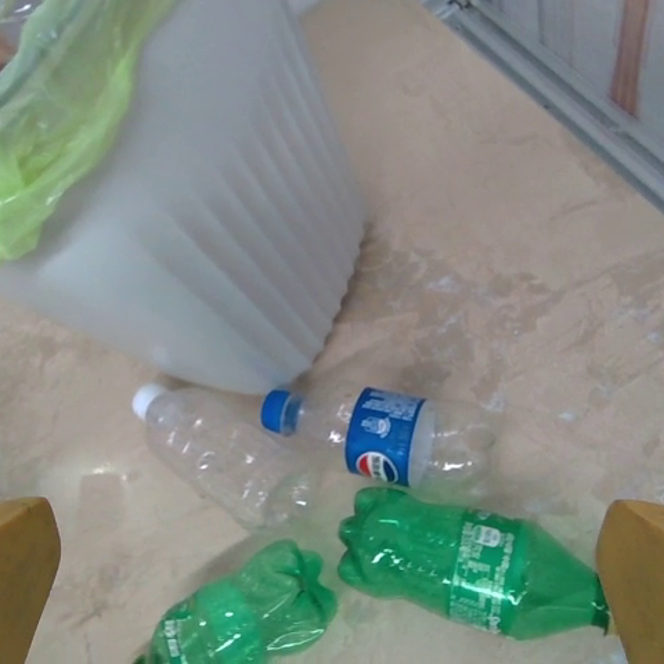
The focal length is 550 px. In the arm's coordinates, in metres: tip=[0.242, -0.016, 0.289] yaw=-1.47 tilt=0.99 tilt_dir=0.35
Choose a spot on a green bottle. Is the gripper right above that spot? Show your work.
Green bottle: at (487, 570)
Going straight down, the gripper lands at: (483, 579)
Gap right in the image ≈ 0.002 m
Gap up in the image ≈ 0.004 m
Image right, in the arm's axes = (cos(yaw), sin(yaw)) = (cos(-1.47), sin(-1.47)) = (0.101, -0.995)
Image up, in the arm's axes = (-sin(yaw), cos(yaw)) = (0.995, 0.101)
Move = gap right × image right + gap up × image up = 0.002 × (0.101, -0.995) + 0.004 × (0.995, 0.101) = (0.004, -0.002) m
New position = tip + move = (0.242, -0.016) + (0.004, -0.002) = (0.246, -0.018) m
Distance to move = √(0.004² + (-0.002)²) = 0.004 m
Lined up (within 0.02 m)? 0.004 < 0.02, so yes
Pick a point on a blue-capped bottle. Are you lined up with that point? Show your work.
Blue-capped bottle: at (396, 439)
Going straight down, the gripper lands at: (483, 579)
Gap right in the image ≈ -0.042 m
Gap up in the image ≈ 0.078 m
Image right, in the arm's axes = (cos(yaw), sin(yaw)) = (cos(-1.47), sin(-1.47)) = (0.101, -0.995)
Image up, in the arm's axes = (-sin(yaw), cos(yaw)) = (0.995, 0.101)
Move = gap right × image right + gap up × image up = -0.042 × (0.101, -0.995) + 0.078 × (0.995, 0.101) = (0.073, 0.050) m
New position = tip + move = (0.242, -0.016) + (0.073, 0.050) = (0.315, 0.034) m
Distance to move = √(0.073² + 0.050²) = 0.088 m
Lined up (within 0.02 m)? 0.088 ≥ 0.02, so no
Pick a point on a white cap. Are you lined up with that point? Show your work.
White cap: at (152, 390)
Going straight down, the gripper lands at: (483, 579)
Gap right in the image ≈ -0.239 m
Gap up in the image ≈ 0.139 m
Image right, in the arm's axes = (cos(yaw), sin(yaw)) = (cos(-1.47), sin(-1.47)) = (0.101, -0.995)
Image up, in the arm's axes = (-sin(yaw), cos(yaw)) = (0.995, 0.101)
Move = gap right × image right + gap up × image up = -0.239 × (0.101, -0.995) + 0.139 × (0.995, 0.101) = (0.114, 0.252) m
New position = tip + move = (0.242, -0.016) + (0.114, 0.252) = (0.356, 0.236) m
Distance to move = √(0.114² + 0.252²) = 0.277 m
Lined up (within 0.02 m)? 0.277 ≥ 0.02, so no
